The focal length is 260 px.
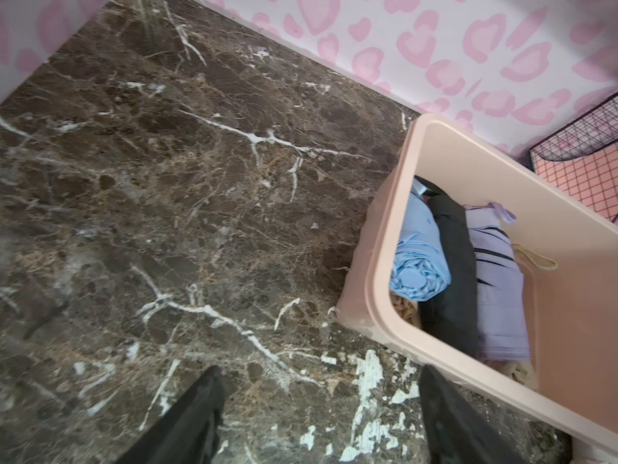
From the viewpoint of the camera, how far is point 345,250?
1.121 feet

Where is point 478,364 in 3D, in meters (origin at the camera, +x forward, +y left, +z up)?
(0.175, -0.118, -0.086)

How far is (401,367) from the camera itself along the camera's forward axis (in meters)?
0.306

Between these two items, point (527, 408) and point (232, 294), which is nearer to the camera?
point (527, 408)

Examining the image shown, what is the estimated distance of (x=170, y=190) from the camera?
31.2 centimetres

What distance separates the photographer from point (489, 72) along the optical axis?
42.4 cm

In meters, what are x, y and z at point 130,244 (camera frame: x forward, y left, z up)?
(0.281, 0.186, -0.013)

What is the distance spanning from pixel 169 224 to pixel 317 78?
12.85 inches

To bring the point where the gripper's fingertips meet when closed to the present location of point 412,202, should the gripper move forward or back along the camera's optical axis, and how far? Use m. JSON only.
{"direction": "forward", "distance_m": 0.158}

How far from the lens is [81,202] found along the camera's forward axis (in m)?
0.283

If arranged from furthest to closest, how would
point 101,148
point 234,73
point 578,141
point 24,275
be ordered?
point 578,141 > point 234,73 > point 101,148 > point 24,275

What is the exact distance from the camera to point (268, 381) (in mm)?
267

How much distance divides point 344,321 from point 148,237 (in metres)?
0.228

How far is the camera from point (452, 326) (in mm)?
235

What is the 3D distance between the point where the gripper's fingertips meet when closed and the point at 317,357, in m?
0.207

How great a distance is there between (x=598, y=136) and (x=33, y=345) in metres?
0.845

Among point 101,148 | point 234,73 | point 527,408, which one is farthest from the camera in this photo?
point 234,73

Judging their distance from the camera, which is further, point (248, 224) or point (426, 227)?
point (248, 224)

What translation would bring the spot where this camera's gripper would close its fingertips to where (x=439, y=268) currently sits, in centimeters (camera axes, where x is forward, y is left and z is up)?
(10.4, -9.8, 2.3)

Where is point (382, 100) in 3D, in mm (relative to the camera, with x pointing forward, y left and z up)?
(470, -136, 226)

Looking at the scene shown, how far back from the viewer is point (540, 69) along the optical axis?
15.82 inches

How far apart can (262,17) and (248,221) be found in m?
0.351

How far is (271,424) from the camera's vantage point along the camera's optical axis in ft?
0.837

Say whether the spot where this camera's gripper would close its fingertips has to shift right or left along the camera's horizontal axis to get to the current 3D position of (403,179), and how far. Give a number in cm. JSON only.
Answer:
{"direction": "right", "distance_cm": 7.5}

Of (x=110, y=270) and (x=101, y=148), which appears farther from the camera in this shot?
(x=101, y=148)

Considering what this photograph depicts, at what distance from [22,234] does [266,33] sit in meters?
0.426

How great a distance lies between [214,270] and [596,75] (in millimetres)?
633
